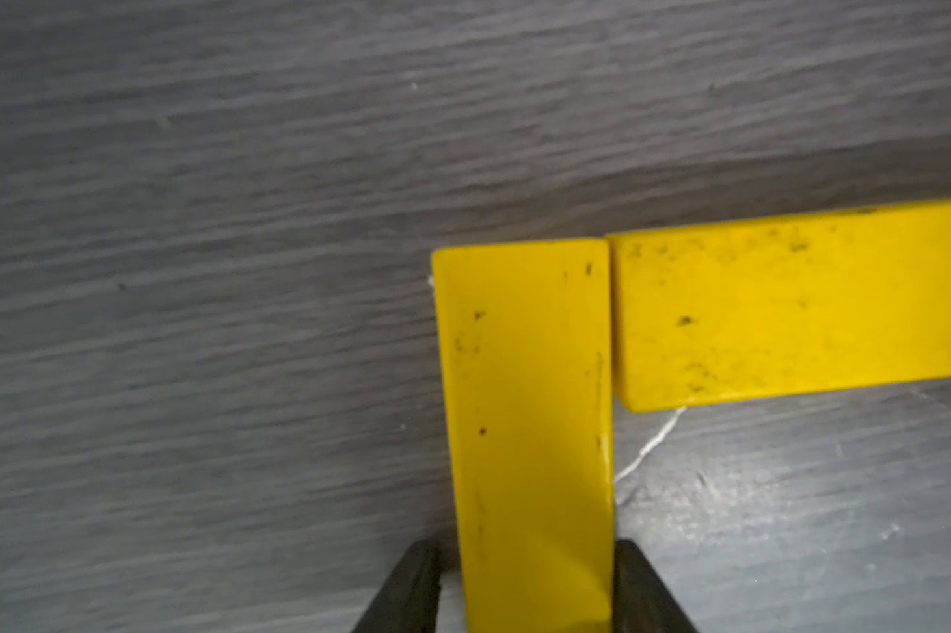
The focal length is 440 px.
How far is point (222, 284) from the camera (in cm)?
8.1
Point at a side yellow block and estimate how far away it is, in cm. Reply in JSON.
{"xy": [527, 387], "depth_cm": 6.9}
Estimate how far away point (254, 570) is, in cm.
9.2
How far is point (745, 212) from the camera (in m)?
0.08
